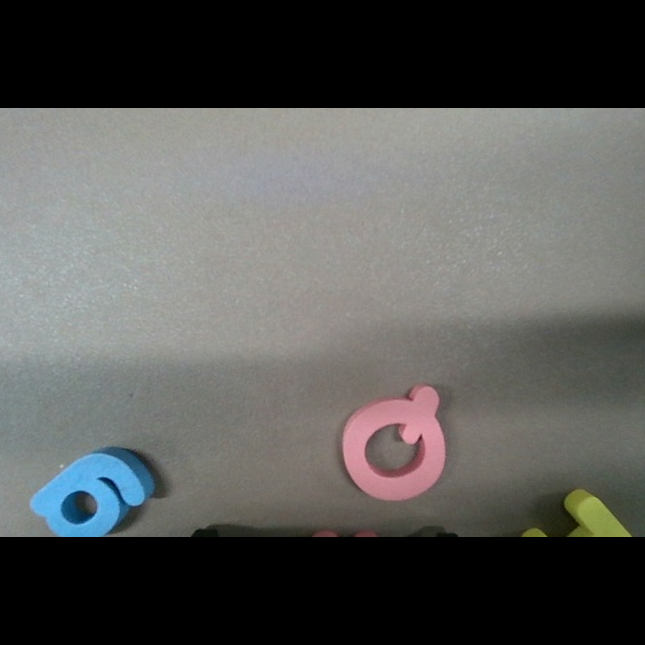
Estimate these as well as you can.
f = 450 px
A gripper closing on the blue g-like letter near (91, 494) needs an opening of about 2.4 centimeters.
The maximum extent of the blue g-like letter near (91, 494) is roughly 3.5 centimeters.
